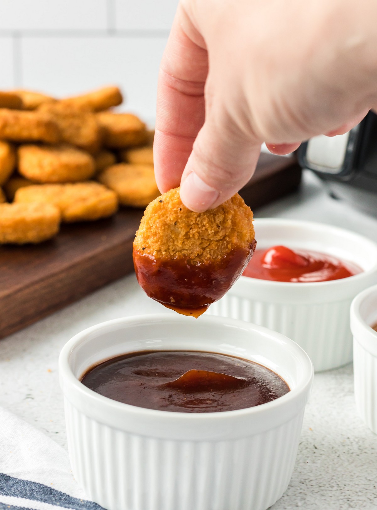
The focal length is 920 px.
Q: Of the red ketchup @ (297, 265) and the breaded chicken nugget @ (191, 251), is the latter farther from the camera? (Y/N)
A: N
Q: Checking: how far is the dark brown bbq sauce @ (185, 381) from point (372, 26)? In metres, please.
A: ~0.146 m
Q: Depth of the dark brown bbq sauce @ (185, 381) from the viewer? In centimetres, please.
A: ~33.5 cm
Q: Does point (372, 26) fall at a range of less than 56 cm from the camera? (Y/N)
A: Y
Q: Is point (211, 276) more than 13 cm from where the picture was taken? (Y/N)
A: Y
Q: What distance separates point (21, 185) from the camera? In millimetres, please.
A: ~531 mm
